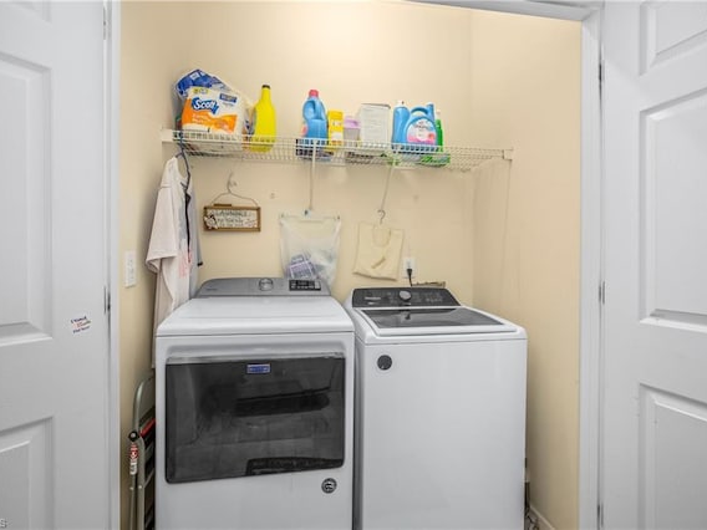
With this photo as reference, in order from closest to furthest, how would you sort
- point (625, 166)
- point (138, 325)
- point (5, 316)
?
1. point (5, 316)
2. point (625, 166)
3. point (138, 325)

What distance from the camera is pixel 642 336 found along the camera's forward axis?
1102 mm

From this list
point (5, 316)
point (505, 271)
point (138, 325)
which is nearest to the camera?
point (5, 316)

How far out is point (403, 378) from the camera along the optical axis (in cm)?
137

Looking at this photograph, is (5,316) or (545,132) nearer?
(5,316)

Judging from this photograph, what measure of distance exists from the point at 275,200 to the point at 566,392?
1.76m

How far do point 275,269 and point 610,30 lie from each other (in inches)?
72.5

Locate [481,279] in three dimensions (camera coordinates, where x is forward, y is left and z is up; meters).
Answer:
(2.15, -0.81, -0.09)

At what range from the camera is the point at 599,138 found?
1.25 meters

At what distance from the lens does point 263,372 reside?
128 cm

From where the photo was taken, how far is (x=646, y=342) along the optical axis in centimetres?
109

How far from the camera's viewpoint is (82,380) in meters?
1.04

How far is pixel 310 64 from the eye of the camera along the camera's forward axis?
207cm

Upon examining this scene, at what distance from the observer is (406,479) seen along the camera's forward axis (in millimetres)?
1380

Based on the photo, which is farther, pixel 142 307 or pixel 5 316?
pixel 142 307

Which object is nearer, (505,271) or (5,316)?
(5,316)

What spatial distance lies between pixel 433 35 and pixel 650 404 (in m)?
2.28

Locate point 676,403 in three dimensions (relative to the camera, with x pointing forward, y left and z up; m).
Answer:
(1.02, -0.97, -0.42)

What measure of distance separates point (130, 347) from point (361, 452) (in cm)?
102

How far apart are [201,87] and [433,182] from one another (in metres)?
1.43

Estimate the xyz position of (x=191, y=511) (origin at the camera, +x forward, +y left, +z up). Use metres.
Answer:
(1.25, 0.60, -0.92)

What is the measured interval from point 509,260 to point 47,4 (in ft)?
6.74

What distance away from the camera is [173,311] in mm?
1498
